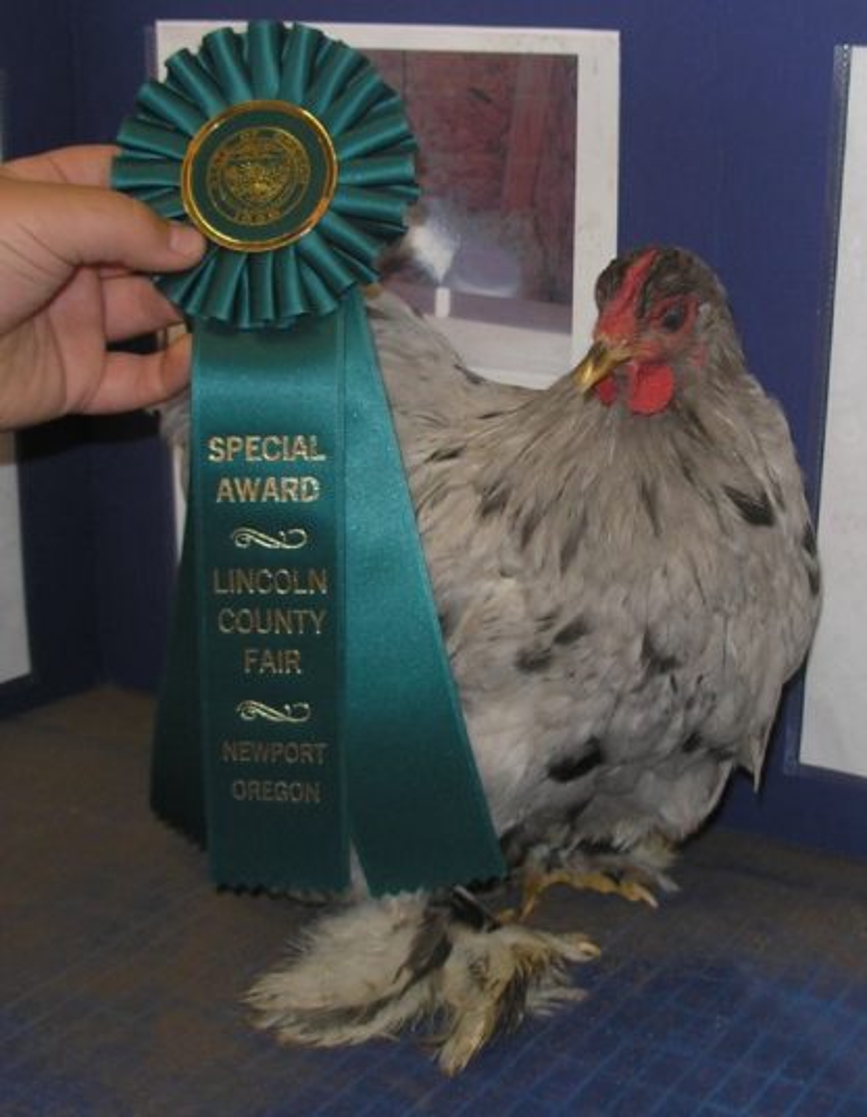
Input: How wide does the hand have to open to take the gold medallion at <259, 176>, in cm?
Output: 5.5cm
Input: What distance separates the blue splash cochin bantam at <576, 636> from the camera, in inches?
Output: 30.9in
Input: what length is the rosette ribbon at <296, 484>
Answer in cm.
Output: 30.2cm
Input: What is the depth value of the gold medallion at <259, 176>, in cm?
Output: 80.0cm
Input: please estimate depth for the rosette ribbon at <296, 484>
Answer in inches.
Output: 31.7in
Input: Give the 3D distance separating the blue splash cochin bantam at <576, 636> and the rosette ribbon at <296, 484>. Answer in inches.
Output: 4.4in
